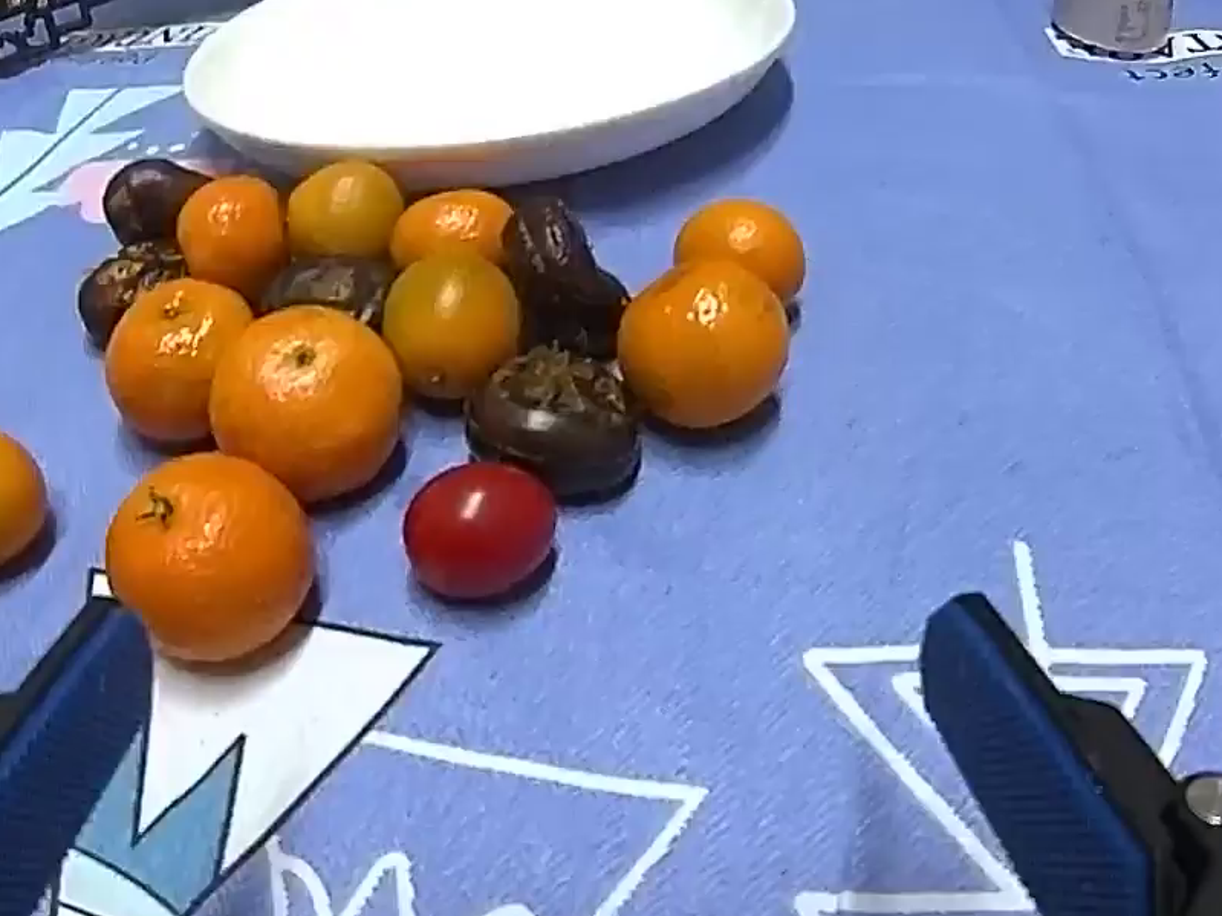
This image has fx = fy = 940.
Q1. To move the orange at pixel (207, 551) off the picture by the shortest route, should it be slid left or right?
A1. Left.

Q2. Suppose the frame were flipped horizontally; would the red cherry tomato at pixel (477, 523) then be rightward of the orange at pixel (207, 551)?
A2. No.

